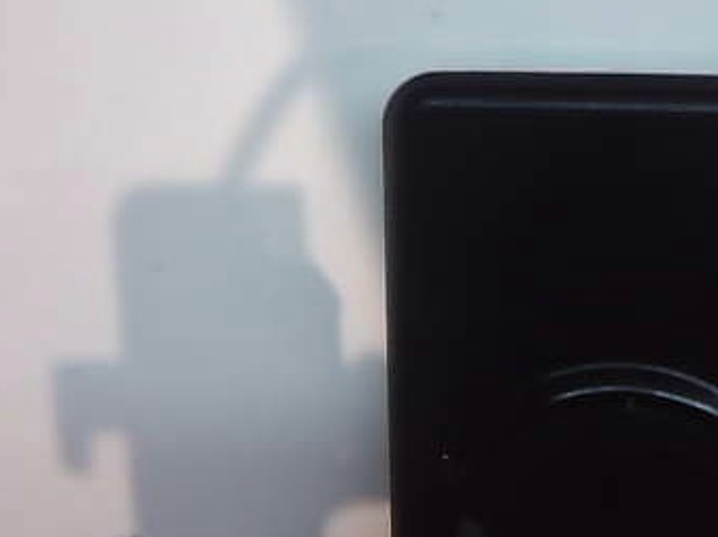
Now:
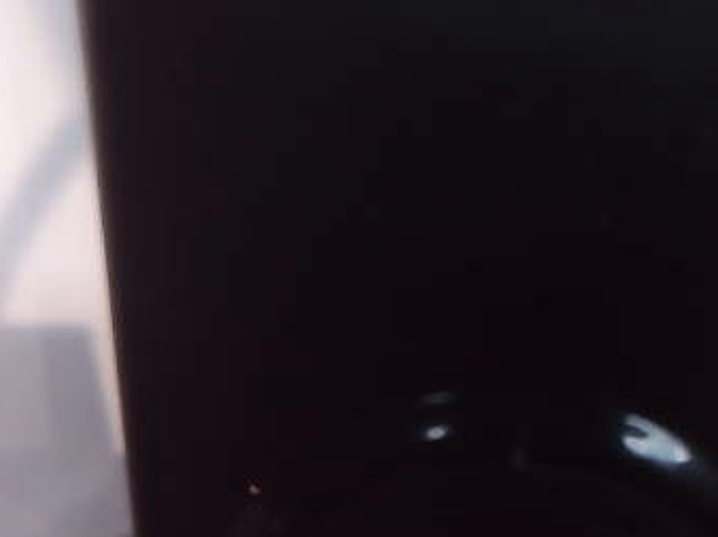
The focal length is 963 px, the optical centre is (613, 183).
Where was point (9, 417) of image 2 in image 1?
[288, 393]
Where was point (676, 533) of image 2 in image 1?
out of view
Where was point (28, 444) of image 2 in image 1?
[298, 412]
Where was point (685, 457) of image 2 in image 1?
out of view
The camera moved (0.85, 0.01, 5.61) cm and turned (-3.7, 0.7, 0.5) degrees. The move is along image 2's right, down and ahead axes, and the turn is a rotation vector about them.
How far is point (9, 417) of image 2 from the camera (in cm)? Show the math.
In image 1: (288, 393)
Lens distortion: small
With the camera's turn undone = (288, 393) rotated by (3.7, -0.7, -0.5) degrees = (280, 332)
Parallax in x = 280 - 9 = 271 px
Pixels from centre = 280 - 613 = -333 px
Depth = (focal length * move right - pixels from centre * move ahead) / parallax = (963 * 0.85 - (-333) * 5.61) / 271 = (818.55 - (-1868.13)) / 271 = 2686.68 / 271 = 9.9 cm
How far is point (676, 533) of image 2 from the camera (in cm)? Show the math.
In image 1: out of view, so can't triangulate
Depth by eye: about 8.1 cm
